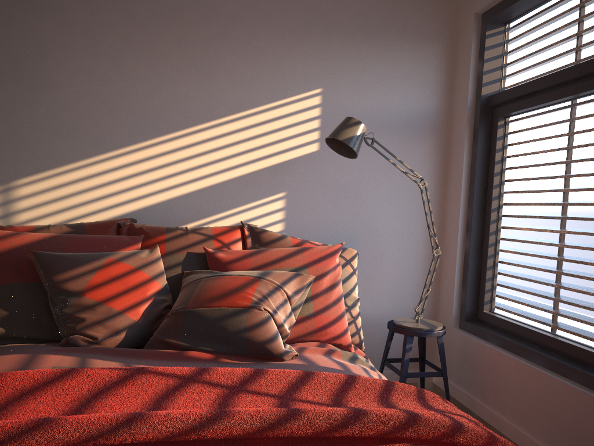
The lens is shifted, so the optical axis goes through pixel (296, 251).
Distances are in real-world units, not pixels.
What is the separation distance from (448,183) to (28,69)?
102 inches

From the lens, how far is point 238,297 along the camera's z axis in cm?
216

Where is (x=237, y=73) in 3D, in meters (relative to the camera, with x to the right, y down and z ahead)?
(-0.35, -1.05, 3.04)

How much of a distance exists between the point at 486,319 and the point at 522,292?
33cm

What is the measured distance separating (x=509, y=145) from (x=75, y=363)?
2.57m

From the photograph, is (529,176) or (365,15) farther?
(365,15)

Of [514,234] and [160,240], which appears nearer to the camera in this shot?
[160,240]

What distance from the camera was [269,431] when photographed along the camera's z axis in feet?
3.88

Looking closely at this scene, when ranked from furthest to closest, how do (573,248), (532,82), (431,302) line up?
(431,302), (532,82), (573,248)

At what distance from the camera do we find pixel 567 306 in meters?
2.52

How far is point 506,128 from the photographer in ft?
10.0

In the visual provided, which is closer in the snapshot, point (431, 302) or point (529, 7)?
point (529, 7)

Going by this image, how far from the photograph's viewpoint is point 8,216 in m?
2.86

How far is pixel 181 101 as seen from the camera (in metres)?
2.99

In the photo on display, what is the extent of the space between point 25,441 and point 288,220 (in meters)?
2.26

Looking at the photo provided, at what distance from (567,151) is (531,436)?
1408 millimetres

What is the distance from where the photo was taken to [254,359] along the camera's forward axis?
2.07m

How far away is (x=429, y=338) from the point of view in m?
3.45

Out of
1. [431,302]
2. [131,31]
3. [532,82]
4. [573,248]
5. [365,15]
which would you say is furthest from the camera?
[431,302]

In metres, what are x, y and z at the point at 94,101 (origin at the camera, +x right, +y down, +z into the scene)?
(-1.14, -0.84, 2.90)

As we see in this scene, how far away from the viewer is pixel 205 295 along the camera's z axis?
7.20 ft

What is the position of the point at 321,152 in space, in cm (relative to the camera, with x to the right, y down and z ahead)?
(15, -61, 319)

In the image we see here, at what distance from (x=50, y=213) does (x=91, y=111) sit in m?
0.62
